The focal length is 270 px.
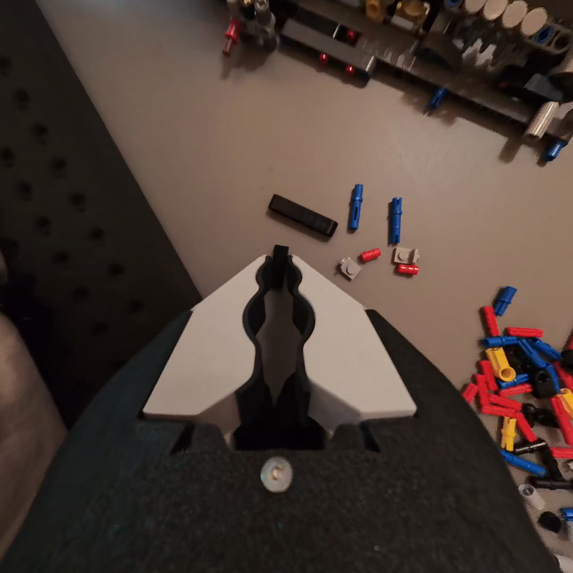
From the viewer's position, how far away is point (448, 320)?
0.15m

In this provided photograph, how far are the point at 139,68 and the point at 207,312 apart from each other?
0.17 meters

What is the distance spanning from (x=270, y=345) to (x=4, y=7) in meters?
0.24

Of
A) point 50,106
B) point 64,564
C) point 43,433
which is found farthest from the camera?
point 50,106

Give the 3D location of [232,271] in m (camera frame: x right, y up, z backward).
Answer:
(-0.032, 0.008, -0.158)

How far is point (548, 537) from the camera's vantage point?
0.471 ft

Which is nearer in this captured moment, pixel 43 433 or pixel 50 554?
pixel 50 554

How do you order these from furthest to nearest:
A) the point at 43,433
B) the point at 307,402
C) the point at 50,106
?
1. the point at 50,106
2. the point at 43,433
3. the point at 307,402

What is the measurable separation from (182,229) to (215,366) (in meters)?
0.11

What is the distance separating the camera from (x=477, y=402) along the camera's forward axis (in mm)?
147

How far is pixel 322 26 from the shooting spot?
0.488 feet

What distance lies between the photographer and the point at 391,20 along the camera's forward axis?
0.15m

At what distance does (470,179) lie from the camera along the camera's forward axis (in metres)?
0.15

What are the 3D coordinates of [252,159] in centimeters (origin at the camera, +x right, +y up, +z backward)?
(-2.0, 7.3, -15.7)

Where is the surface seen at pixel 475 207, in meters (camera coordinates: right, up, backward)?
(0.101, 0.042, -0.148)

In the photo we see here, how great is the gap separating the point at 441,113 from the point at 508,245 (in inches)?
3.14

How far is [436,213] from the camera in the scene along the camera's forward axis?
149 mm

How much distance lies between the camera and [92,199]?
14.2 cm

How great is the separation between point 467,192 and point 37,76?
0.24 m

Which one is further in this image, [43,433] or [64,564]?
[43,433]

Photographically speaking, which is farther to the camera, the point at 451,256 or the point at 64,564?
the point at 451,256

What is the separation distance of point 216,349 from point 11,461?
0.10m

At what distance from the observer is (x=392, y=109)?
151 mm
